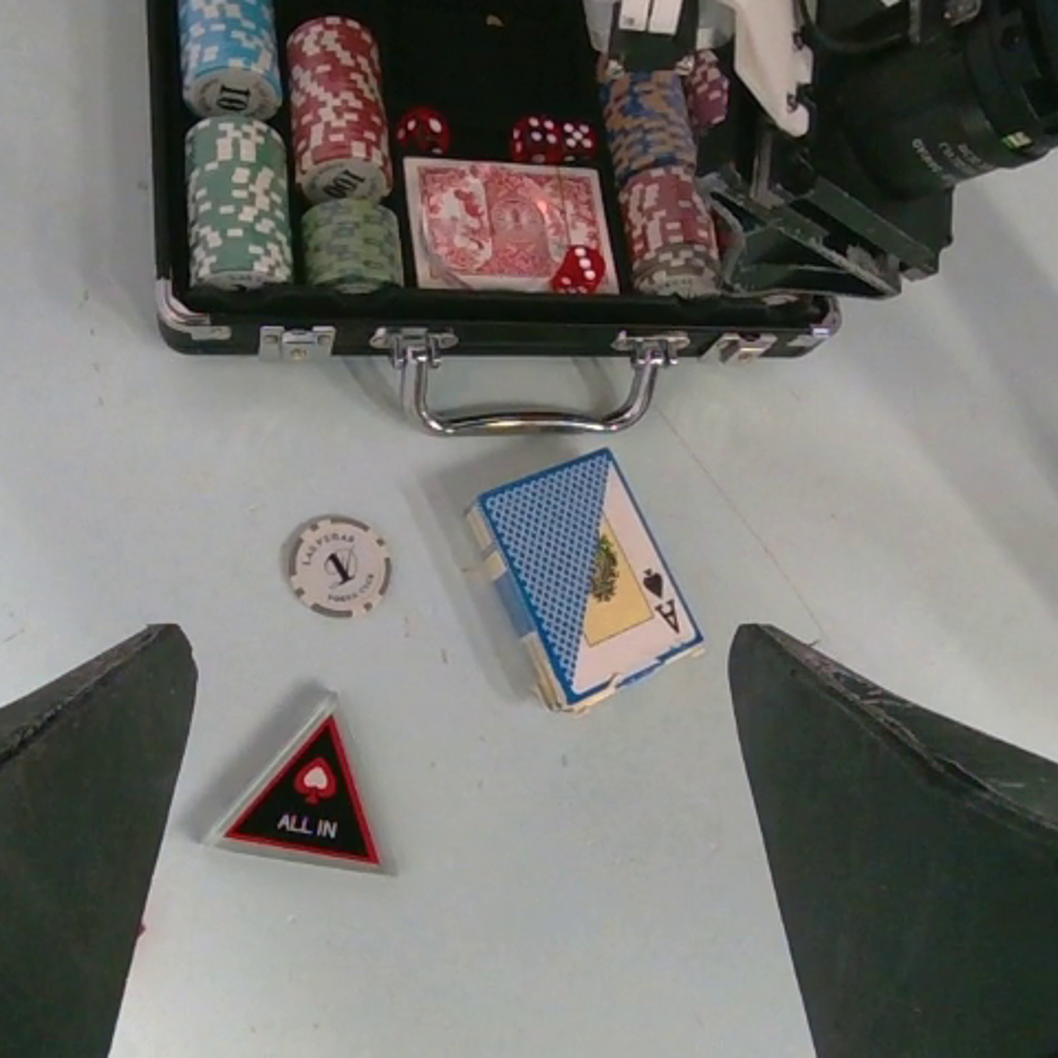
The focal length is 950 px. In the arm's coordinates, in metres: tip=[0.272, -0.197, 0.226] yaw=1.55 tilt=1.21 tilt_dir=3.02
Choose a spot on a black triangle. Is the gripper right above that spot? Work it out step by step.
Black triangle: at (294, 821)
Spot straight below the gripper: (317, 757)
Gap right in the image ≈ -0.008 m
Gap up in the image ≈ -0.022 m
Image right, in the arm's axes = (cos(yaw), sin(yaw)) = (cos(1.55), sin(1.55)) = (0.021, 1.000)
Image up, in the arm's axes = (-sin(yaw), cos(yaw)) = (-1.000, 0.021)
Move = gap right × image right + gap up × image up = -0.008 × (0.021, 1.000) + (-0.022) × (-1.000, 0.021) = (0.022, -0.008) m
Target = tip + move = (0.272, -0.197) + (0.022, -0.008) = (0.294, -0.205) m
Distance to move = √(0.022² + (-0.008)²) = 0.023 m
Lined up (within 0.02 m)? 0.023 ≥ 0.02, so no
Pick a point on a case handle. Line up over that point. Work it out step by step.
Case handle: at (411, 351)
Spot straight below the gripper: (317, 757)
Gap right in the image ≈ 0.027 m
Gap up in the image ≈ 0.155 m
Image right, in the arm's axes = (cos(yaw), sin(yaw)) = (cos(1.55), sin(1.55)) = (0.021, 1.000)
Image up, in the arm's axes = (-sin(yaw), cos(yaw)) = (-1.000, 0.021)
Move = gap right × image right + gap up × image up = 0.027 × (0.021, 1.000) + 0.155 × (-1.000, 0.021) = (-0.154, 0.030) m
Target = tip + move = (0.272, -0.197) + (-0.154, 0.030) = (0.118, -0.167) m
Distance to move = √((-0.154)² + 0.030²) = 0.157 m
Lined up before moving (within 0.02 m)? 0.157 ≥ 0.02, so no
